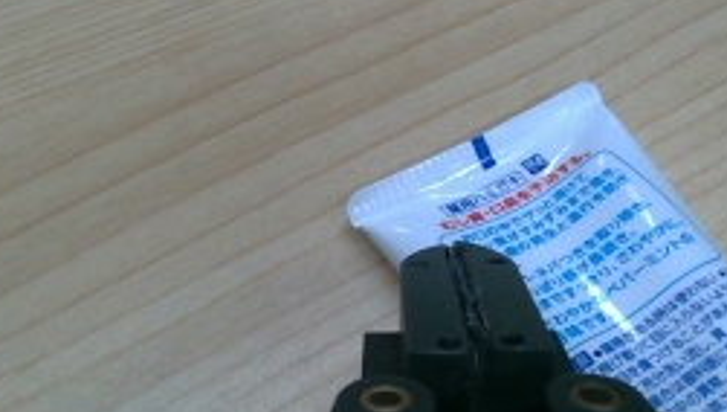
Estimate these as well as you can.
Question: Need the camera-distance difference: pixel (711, 1) minus pixel (482, 210). Give it in mm. Return JSON.
Answer: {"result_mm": 45}

Question: Which is at less depth: the tube at (641, 291) or pixel (543, 73)? Return JSON.
Answer: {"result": "tube at (641, 291)"}

Question: Which is farther from the spot the photo was taken from, pixel (369, 317) or pixel (128, 97)? Return JSON.
Answer: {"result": "pixel (128, 97)"}

Question: Pixel (24, 291) closer than pixel (572, 30)? Return JSON.
Answer: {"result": true}

